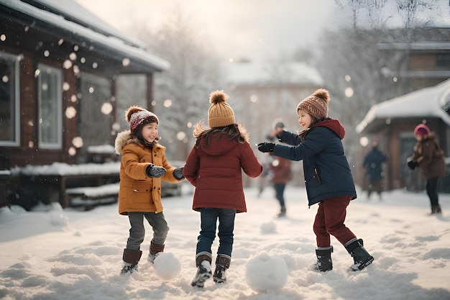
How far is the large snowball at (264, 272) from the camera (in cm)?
332.4
